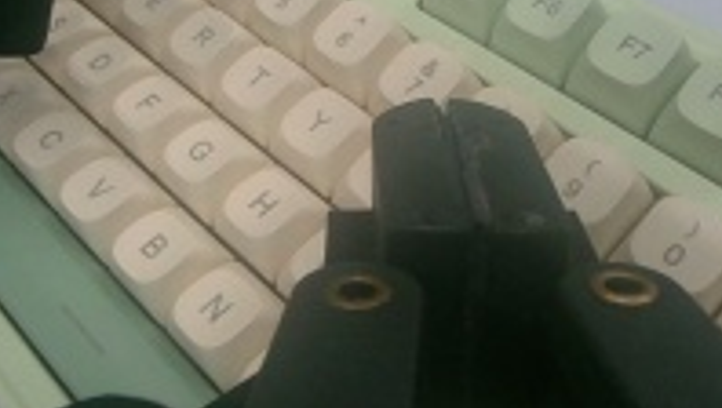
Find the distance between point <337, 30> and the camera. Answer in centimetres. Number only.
15.9
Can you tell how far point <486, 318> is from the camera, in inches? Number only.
3.2
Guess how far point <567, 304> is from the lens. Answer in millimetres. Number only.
73
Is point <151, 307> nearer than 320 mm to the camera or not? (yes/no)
yes
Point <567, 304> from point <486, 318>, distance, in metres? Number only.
0.010
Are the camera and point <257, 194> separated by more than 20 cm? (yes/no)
no
